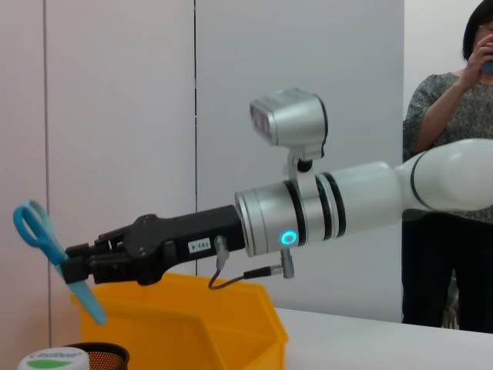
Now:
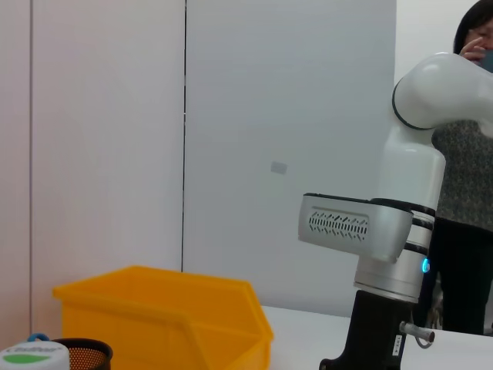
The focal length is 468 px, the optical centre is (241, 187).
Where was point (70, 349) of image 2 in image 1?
[90, 353]
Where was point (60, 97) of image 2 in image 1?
[73, 107]
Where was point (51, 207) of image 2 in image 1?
[68, 215]
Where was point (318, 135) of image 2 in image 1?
[328, 136]
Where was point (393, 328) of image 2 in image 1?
moved
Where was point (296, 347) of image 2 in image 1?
[311, 348]
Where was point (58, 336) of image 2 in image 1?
[77, 340]
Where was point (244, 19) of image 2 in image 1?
[252, 24]
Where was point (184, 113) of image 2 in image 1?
[195, 116]
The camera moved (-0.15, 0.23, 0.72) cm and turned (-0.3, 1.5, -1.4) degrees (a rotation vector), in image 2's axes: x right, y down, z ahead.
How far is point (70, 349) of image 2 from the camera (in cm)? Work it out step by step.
Same point in image 1: (90, 353)
Lens distortion: small
With the camera's turn undone = (90, 353) rotated by (0.3, -1.5, 1.4) degrees = (73, 348)
Parallax in x = 73 − 70 = 3 px, too small to triangulate
Depth ≈ 43.0 cm
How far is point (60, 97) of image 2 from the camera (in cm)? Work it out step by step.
Same point in image 1: (73, 107)
Lens distortion: small
With the camera's turn undone = (73, 107) rotated by (0.3, -1.5, 1.4) degrees = (61, 99)
Parallax in y = 99 − 97 = 2 px, too small to triangulate
Depth ≈ 62.6 cm
